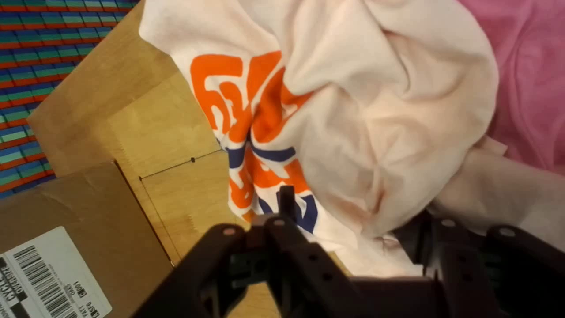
- Looking at this photo, would you say point (341, 137) is nearer to the camera than point (172, 160)?
- yep
- What depth does the camera see the peach shirt at pixel (374, 110) at? Tell me briefly.
- It's 139 mm away.
- How far is point (48, 104) from me, looking through this camera? Tell me briefly.
- I'd estimate 445 mm.
- Compare point (45, 127) with point (68, 305): which one is closer to the camera? Tell me briefly.
- That would be point (68, 305).
- What distance separates point (278, 164) from the camera? Tell me briefly.
- Close to 167 mm.
- I need the actual distance from point (45, 127) to the peach shirt at pixel (374, 110), not the on-screen one. Tell me briefly.
- My estimate is 516 mm.
